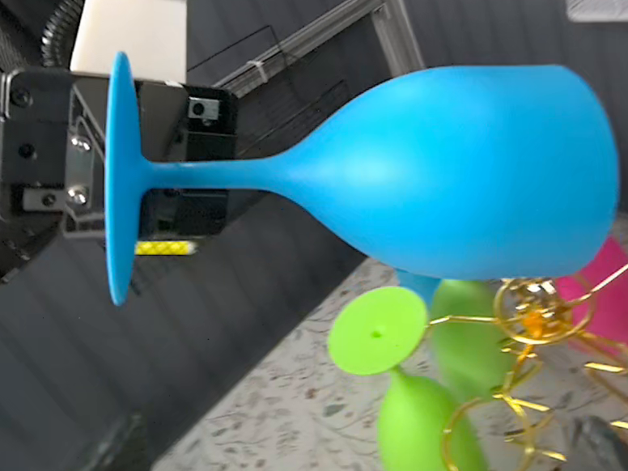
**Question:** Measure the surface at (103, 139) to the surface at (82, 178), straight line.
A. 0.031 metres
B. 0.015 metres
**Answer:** A

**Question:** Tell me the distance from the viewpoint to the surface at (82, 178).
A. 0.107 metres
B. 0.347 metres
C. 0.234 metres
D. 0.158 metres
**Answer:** C

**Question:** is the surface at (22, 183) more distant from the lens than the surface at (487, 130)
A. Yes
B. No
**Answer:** A

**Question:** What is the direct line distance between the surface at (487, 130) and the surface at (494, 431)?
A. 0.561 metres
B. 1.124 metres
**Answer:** A

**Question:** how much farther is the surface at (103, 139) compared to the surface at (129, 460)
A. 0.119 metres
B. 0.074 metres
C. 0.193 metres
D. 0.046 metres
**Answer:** A

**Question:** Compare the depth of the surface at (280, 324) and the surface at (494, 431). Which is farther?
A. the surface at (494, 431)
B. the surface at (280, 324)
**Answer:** B

